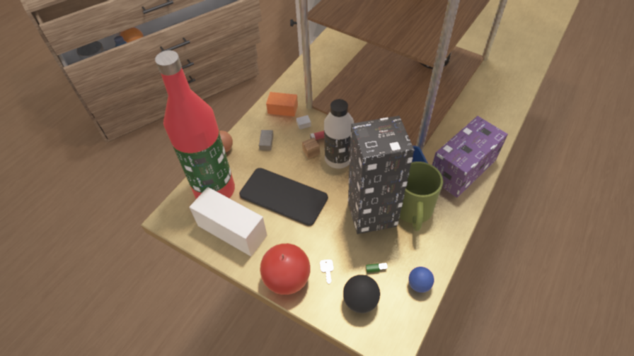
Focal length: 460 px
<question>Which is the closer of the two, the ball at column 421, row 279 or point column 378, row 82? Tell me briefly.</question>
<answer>It's the ball at column 421, row 279.</answer>
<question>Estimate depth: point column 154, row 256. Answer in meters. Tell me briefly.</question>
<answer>Close to 1.621 m.</answer>
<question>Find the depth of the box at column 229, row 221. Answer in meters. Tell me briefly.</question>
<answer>Close to 0.733 m.</answer>
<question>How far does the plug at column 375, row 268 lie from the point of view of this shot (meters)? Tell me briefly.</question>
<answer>About 0.733 m from the camera.</answer>
